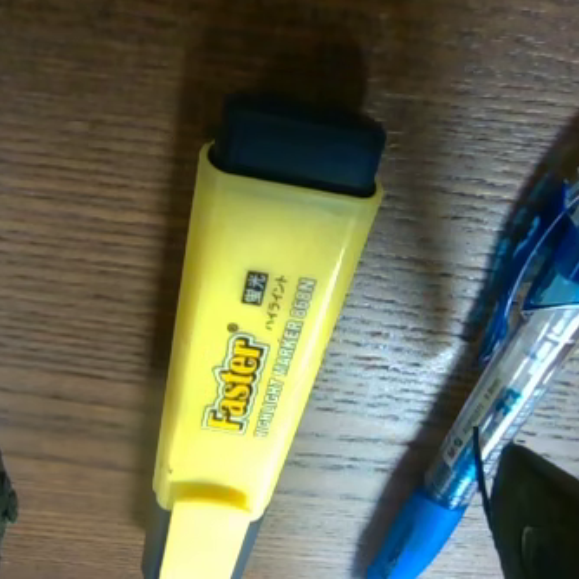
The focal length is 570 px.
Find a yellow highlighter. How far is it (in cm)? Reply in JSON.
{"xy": [288, 191], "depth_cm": 7.5}
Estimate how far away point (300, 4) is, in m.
0.075
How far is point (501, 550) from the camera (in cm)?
9.2
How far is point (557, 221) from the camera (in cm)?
8.7
